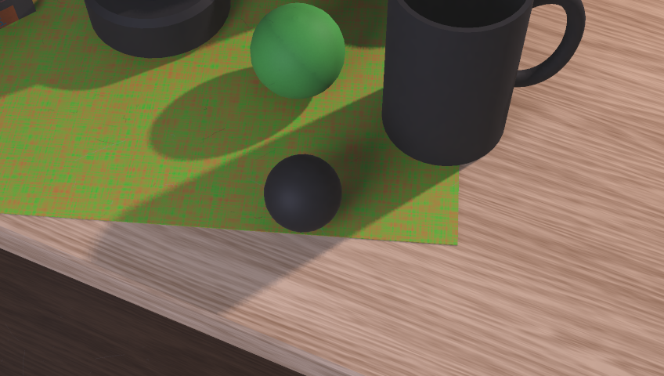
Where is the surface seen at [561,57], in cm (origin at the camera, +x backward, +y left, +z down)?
(-54.9, -13.1, -7.4)

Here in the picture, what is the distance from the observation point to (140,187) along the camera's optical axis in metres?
0.557

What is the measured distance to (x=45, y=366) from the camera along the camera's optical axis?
57.99 inches

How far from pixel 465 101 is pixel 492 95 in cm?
1.6

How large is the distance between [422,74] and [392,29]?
2.8 centimetres

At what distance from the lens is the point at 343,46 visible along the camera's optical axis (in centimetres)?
56.9

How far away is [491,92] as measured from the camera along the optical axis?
1.691ft

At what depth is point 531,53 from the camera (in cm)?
61.2

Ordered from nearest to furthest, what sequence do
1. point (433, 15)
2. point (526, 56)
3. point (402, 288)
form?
point (402, 288), point (433, 15), point (526, 56)

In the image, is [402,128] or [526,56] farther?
[526,56]

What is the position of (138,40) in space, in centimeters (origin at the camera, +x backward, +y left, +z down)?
(-59.4, 11.9, -9.1)

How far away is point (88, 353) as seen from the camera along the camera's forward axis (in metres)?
1.485

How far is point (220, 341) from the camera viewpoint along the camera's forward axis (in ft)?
4.902

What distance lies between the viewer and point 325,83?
1.856 ft

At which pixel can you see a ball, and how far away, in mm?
(302,193), 507 mm

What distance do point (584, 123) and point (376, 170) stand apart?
5.14 inches

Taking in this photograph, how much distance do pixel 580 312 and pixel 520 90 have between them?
15.3 centimetres
